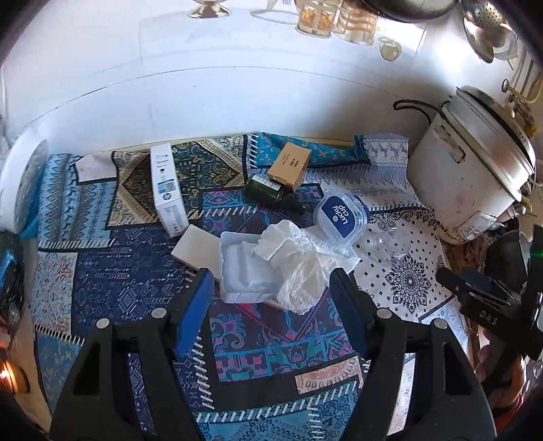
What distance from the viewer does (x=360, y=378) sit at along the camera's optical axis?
188 millimetres

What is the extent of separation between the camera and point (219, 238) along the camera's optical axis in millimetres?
255

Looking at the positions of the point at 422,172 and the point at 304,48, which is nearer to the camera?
the point at 304,48

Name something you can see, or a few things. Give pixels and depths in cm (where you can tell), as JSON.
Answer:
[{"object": "clear plastic jar", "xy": [390, 248]}, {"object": "dark green bottle", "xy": [265, 188], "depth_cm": 28.3}, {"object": "white box", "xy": [168, 188], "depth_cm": 21.7}, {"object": "brown cardboard box", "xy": [288, 165], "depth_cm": 28.5}, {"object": "crumpled white paper towel", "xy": [299, 261], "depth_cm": 19.6}, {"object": "white tiled wall", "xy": [204, 85], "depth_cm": 24.5}]

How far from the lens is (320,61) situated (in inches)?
9.39

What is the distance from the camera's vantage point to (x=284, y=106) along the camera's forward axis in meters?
0.30

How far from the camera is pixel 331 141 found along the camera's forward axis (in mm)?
367

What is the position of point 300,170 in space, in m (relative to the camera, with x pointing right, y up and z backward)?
(0.039, 0.067, -0.282)

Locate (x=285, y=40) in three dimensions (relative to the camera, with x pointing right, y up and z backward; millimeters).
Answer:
(18, 242, -206)

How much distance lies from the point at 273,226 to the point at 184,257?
115 mm

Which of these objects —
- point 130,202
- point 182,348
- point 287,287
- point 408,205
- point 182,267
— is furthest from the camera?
point 408,205

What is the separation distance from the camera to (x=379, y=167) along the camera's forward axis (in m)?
0.30

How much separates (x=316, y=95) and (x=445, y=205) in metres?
0.29

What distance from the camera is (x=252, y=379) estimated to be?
180 mm

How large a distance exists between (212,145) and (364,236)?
282mm

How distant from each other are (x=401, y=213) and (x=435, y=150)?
0.14 metres

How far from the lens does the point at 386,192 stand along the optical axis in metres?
0.34

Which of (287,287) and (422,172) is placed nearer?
(287,287)
